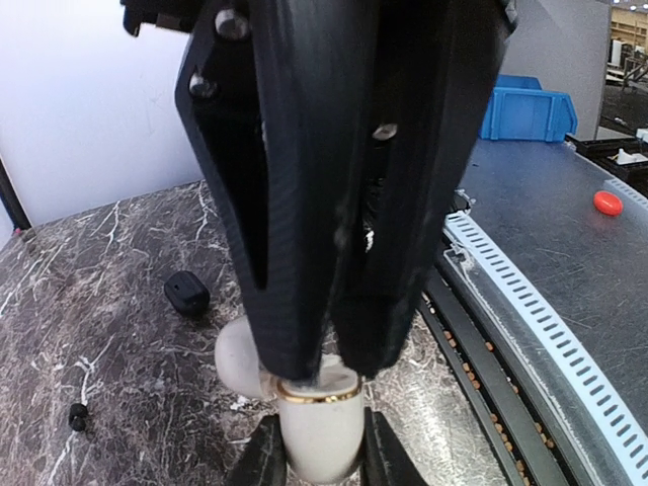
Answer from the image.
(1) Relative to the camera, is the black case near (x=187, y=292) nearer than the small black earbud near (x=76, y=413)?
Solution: no
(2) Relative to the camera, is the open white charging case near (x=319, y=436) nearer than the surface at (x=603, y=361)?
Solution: yes
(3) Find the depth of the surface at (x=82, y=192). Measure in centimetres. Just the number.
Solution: 64.4
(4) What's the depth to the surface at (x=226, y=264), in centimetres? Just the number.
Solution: 39.8
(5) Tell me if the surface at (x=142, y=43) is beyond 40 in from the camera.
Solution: no
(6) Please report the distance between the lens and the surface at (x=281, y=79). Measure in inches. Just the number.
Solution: 1.7
